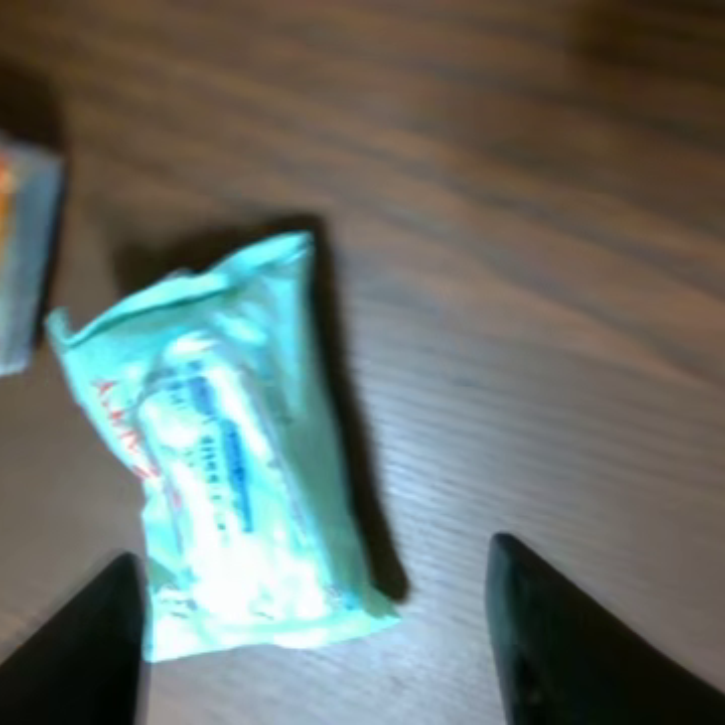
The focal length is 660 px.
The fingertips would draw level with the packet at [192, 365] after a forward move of 81 mm.
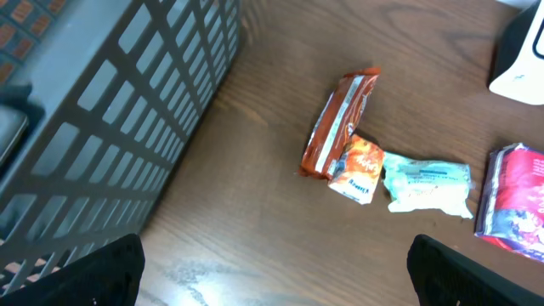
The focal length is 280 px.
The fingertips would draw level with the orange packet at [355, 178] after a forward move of 217 mm.
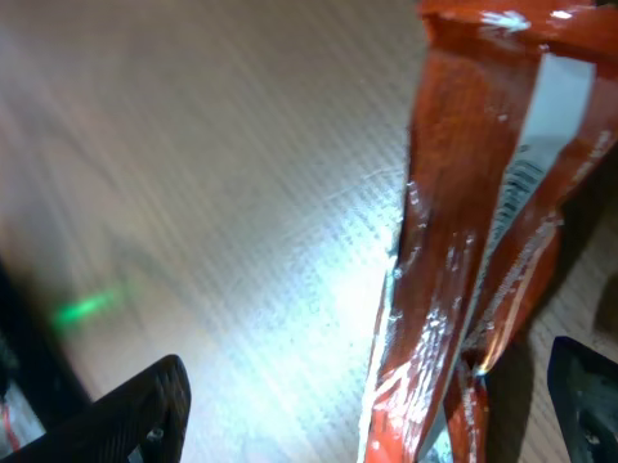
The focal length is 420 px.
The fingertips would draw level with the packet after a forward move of 8 mm.
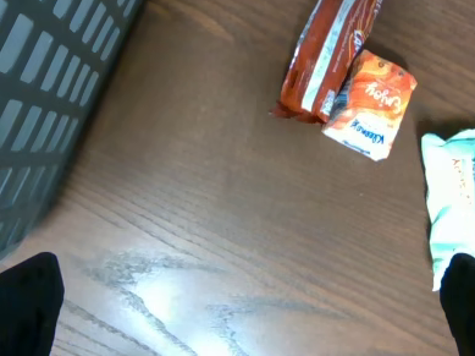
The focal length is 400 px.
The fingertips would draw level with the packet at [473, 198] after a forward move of 186 mm.
